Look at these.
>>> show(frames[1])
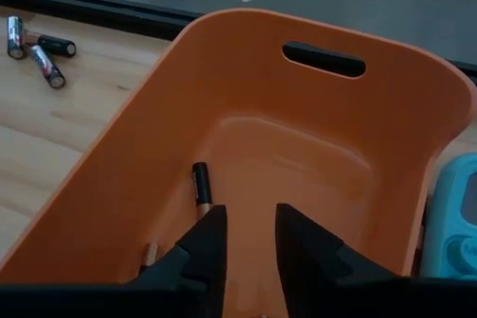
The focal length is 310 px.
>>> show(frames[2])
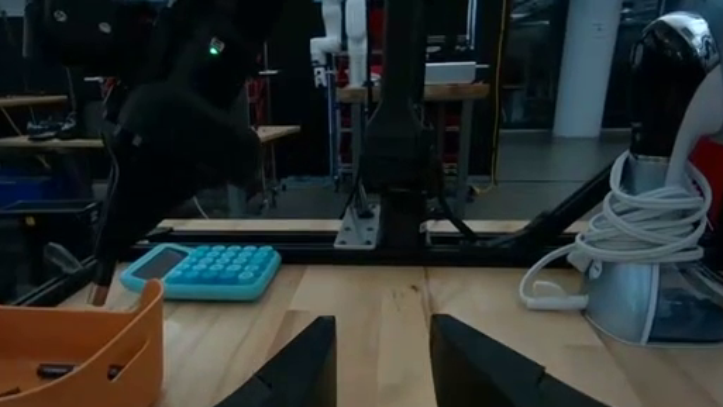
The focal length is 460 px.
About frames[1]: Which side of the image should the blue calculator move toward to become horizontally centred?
left

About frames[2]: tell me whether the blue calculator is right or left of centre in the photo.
left

